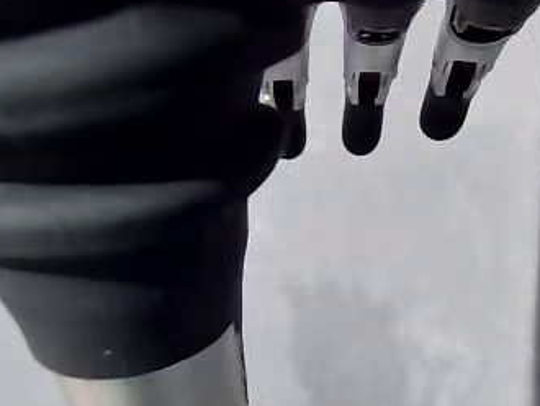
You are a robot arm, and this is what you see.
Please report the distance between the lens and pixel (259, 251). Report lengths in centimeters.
approximately 33.7 cm
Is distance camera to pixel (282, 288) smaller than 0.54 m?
yep
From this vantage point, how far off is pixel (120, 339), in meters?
approximately 0.064 m
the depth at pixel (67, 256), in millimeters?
approximately 56 mm
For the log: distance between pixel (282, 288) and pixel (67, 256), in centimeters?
approximately 29.8 cm
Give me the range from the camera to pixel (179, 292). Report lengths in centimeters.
approximately 6.3 cm
